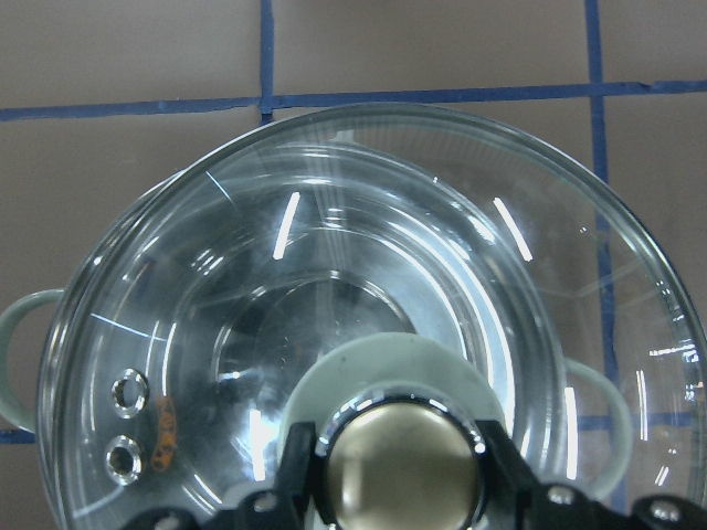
How far apart, point to point, are pixel column 155, row 504 and pixel column 64, row 296? (in centimeters) -> 8.9 cm.
Next: depth of pixel column 525, row 42 minus depth of pixel column 306, row 146. (in centimeters) -> 17.3 cm.
Does the camera see pixel column 432, row 313 from a shorter distance than pixel column 155, row 504? -> No.
Could you estimate how far pixel column 64, row 296 is from the camera? (in centimeters) -> 19.5 cm.
Depth to pixel column 519, row 202, please. (in centimeters) -> 21.5 cm.
Taking depth into account, what's the distance between pixel column 306, row 146 and pixel column 442, row 140? (in centimeters) -> 5.4 cm.
